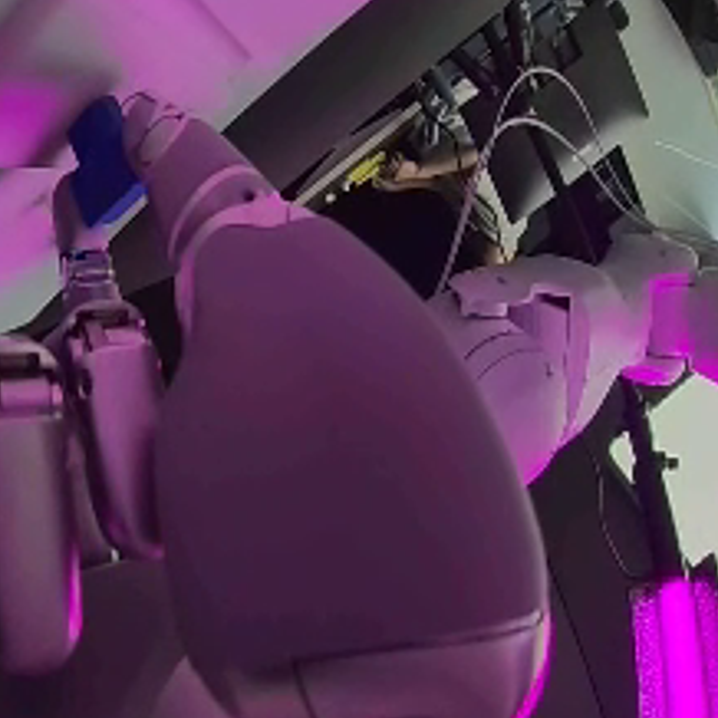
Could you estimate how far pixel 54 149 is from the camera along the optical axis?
4.15 inches

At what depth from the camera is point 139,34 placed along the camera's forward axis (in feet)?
0.31

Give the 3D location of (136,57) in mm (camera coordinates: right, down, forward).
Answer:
(-59, -69, 102)

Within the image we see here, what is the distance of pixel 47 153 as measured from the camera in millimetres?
104

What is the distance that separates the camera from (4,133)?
8.1cm

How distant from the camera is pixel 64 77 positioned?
8.3 centimetres

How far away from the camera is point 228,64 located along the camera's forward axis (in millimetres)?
154

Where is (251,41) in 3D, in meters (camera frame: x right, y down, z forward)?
(-0.034, -0.095, 0.145)

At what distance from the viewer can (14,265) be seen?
16.8 centimetres

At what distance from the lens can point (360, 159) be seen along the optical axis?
1.66 m

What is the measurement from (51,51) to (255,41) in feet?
0.30

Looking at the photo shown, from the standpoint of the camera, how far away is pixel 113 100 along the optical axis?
0.10 m

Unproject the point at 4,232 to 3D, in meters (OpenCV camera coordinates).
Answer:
(-0.140, -0.040, 0.135)
